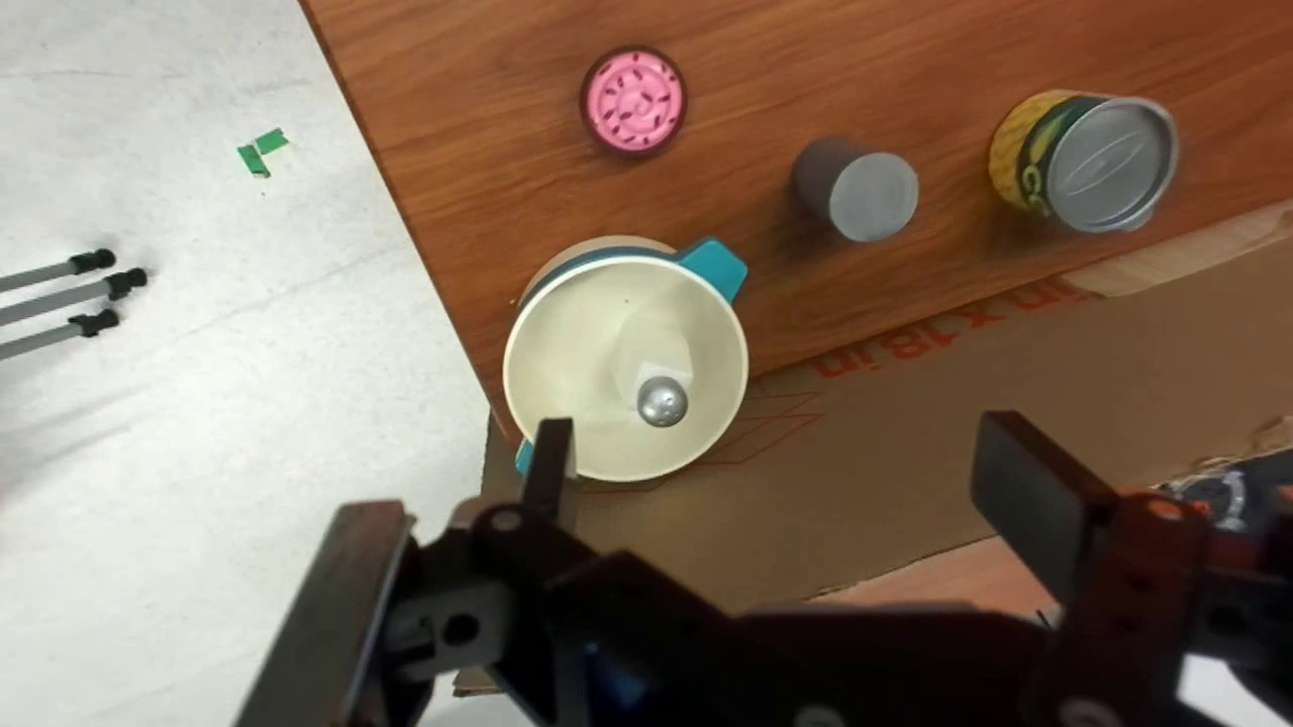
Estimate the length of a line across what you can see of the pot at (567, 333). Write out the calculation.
Actual size: about 11.6 cm
Edge pixels: (503, 359), (748, 359)
Apparent size = 748 - 503 = 245 px
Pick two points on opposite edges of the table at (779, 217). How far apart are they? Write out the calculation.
Actual size: about 48.7 cm
Edge pixels: (403, 217), (1231, 217)
Apparent size = 1231 - 403 = 828 px
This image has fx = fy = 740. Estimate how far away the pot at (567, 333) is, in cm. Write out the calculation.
Distance = focal length * actual size / apparent size = 740 * 11.6 / 245 = 35.0 cm
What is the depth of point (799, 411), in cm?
41.3
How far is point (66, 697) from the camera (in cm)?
136.1
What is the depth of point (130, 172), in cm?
103.6
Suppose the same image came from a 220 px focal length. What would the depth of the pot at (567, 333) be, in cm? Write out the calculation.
Distance = focal length * actual size / apparent size = 220 * 11.6 / 245 = 10.4 cm
